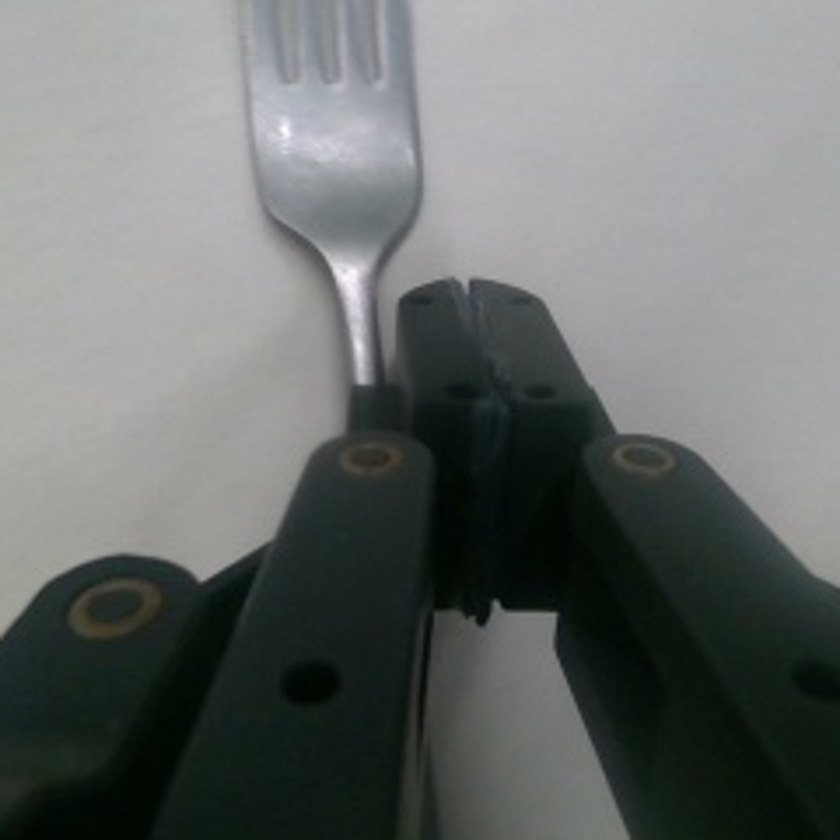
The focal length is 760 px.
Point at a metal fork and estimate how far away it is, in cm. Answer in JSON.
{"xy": [327, 50], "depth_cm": 10.8}
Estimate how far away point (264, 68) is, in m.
0.106
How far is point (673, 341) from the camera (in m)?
0.117
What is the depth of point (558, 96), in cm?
11.5
